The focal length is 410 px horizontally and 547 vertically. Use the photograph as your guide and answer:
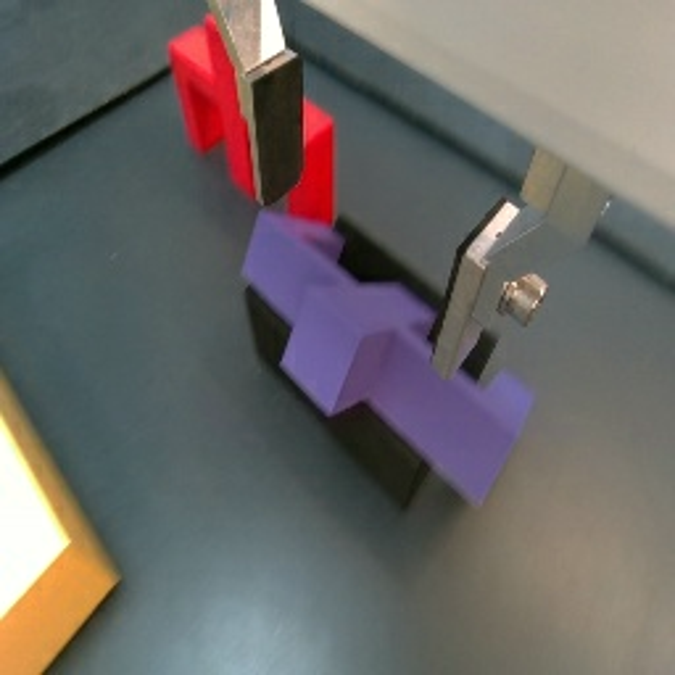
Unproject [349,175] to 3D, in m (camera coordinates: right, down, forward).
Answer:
(0.017, -0.107, 0.358)

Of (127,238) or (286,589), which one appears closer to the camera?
(286,589)

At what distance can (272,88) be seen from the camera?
0.14 metres

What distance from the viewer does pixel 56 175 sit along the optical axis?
36.2 centimetres

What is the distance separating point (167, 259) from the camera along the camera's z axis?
0.32 m

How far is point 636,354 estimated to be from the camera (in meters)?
0.27

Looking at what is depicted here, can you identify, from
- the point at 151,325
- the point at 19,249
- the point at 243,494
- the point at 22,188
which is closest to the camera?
the point at 243,494

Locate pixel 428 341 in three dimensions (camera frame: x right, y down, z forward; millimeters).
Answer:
(59, 0, 246)

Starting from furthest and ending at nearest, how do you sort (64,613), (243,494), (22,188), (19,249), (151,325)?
(22,188) → (19,249) → (151,325) → (243,494) → (64,613)

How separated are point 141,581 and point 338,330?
147mm

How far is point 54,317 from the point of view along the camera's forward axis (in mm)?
291

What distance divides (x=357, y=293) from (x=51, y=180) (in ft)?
1.03

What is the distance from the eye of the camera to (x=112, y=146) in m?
0.38

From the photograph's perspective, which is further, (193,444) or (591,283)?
(591,283)

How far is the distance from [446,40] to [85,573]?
210mm

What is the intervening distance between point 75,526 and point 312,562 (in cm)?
11.6

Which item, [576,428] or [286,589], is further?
[576,428]

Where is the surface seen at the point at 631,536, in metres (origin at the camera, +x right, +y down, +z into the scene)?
(0.163, 0.080, 0.221)

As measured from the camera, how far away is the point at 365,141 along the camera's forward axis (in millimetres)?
380

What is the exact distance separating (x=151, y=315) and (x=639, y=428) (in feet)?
1.06

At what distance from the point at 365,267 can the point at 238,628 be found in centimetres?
17.5

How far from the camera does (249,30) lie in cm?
13.0

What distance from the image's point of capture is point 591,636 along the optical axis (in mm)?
200
